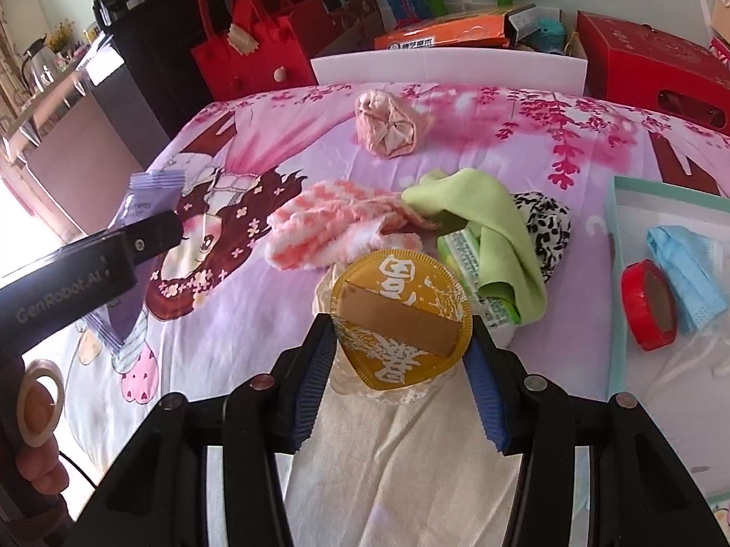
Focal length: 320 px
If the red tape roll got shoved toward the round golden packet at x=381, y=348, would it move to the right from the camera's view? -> no
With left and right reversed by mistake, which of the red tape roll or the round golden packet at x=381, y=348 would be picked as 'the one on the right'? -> the round golden packet
